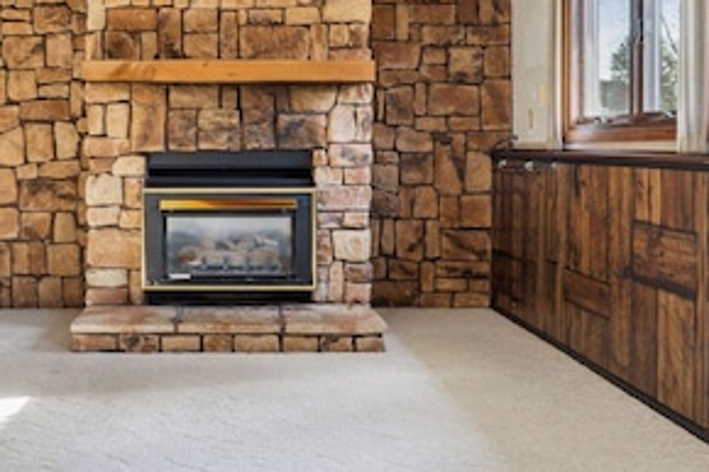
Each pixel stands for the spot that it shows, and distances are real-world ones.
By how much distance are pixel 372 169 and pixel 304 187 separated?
2.65 feet

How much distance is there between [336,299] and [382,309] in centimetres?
74

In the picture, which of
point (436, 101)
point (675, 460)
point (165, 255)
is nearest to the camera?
point (675, 460)

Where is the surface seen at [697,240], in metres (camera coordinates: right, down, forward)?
(1.18, 0.00, 3.18)

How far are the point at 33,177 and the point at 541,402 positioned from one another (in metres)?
3.31

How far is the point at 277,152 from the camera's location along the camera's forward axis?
469 centimetres

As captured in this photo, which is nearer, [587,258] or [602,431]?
[602,431]

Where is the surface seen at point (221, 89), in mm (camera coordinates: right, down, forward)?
(-734, -806, 4563)

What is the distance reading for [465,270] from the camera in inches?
217

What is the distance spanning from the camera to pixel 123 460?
274 centimetres

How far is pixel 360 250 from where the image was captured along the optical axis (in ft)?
15.6

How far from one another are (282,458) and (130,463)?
1.60 ft

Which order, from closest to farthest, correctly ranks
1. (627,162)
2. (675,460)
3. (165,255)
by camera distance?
1. (675,460)
2. (627,162)
3. (165,255)

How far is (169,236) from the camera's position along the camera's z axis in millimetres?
4516

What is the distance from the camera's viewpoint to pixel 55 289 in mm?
5225

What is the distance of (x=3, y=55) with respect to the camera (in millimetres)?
4994

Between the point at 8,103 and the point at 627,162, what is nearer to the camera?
the point at 627,162

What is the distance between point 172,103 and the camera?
453cm

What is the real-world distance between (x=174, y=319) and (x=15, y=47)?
6.95ft

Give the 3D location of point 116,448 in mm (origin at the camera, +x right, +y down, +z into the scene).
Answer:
(-804, 711, 2841)

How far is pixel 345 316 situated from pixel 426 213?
1221mm

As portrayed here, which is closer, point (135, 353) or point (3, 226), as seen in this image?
point (135, 353)

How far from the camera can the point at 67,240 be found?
204 inches
